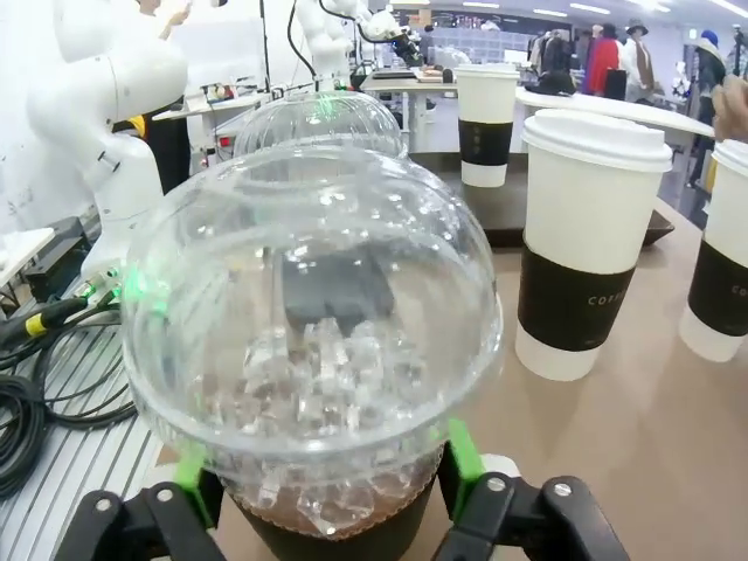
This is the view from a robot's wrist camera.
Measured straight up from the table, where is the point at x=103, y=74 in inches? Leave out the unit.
8.6
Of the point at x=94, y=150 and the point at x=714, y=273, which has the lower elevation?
point at x=714, y=273
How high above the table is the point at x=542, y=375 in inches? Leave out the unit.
0.0
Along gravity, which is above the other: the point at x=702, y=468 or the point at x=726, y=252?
point at x=726, y=252
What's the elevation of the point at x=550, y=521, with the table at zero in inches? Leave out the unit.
4.0
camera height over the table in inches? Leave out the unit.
8.0
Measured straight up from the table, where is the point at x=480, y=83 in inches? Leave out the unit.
6.0
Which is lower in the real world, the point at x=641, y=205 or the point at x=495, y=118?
point at x=495, y=118
